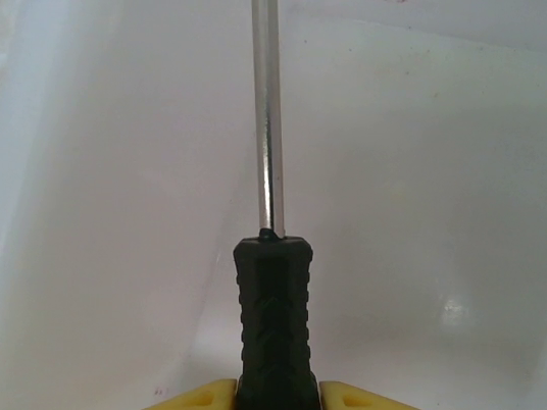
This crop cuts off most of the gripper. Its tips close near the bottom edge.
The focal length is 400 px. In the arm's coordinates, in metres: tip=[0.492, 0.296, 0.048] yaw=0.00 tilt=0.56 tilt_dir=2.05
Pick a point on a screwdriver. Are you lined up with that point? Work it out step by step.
Screwdriver: pixel (274, 307)
Spot straight below the gripper: (278, 400)
Offset right in the image ~ 0.003 m
Offset up in the image ~ 0.023 m
Image right, in the arm's axes = (cos(yaw), sin(yaw)) = (cos(0.00), sin(0.00)) = (1.000, 0.000)
Image up, in the arm's axes = (-sin(yaw), cos(yaw)) = (0.000, 1.000)
Move = offset right * image right + offset up * image up = 0.003 * (1.000, 0.000) + 0.023 * (0.000, 1.000) = (0.003, 0.023) m
Target = tip + move = (0.492, 0.296) + (0.003, 0.023) = (0.495, 0.319) m
Distance to move = sqrt(0.003**2 + 0.023**2) = 0.023 m
Lined up (within 0.02 m)? 0.023 >= 0.02, so no
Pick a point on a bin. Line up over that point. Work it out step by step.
Bin: pixel (439, 204)
Spot straight below the gripper: (278, 400)
Offset right in the image ~ 0.040 m
Offset up in the image ~ 0.049 m
Image right, in the arm's axes = (cos(yaw), sin(yaw)) = (cos(0.00), sin(0.00)) = (1.000, 0.000)
Image up, in the arm's axes = (-sin(yaw), cos(yaw)) = (0.000, 1.000)
Move = offset right * image right + offset up * image up = 0.040 * (1.000, 0.000) + 0.049 * (0.000, 1.000) = (0.040, 0.049) m
Target = tip + move = (0.492, 0.296) + (0.040, 0.049) = (0.532, 0.345) m
Distance to move = sqrt(0.040**2 + 0.049**2) = 0.063 m
Lined up to begin with (within 0.02 m)? 0.063 >= 0.02, so no
